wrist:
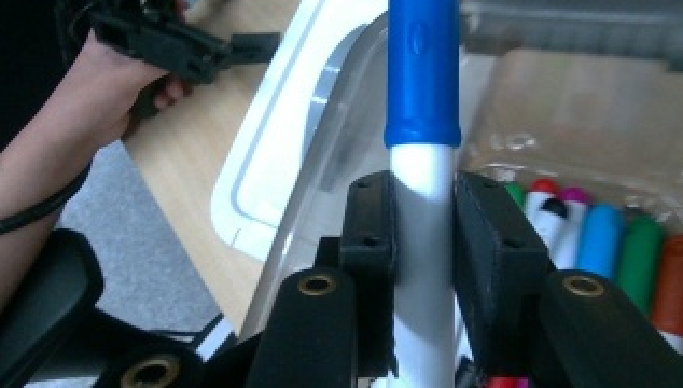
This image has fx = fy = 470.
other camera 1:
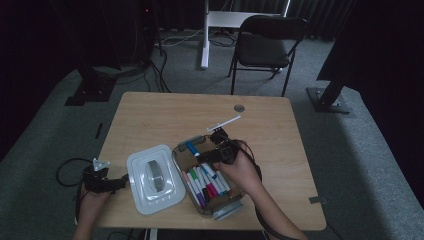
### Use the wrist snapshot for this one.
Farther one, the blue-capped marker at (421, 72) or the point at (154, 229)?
The point at (154, 229)

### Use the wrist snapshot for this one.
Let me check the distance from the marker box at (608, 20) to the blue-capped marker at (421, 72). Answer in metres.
0.089m

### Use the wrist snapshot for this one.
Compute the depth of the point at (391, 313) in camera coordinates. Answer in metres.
0.079m

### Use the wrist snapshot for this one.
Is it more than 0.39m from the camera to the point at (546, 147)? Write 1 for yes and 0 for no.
0

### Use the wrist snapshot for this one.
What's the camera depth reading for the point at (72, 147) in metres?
0.382m

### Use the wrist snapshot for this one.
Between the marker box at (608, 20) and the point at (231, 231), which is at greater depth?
The point at (231, 231)

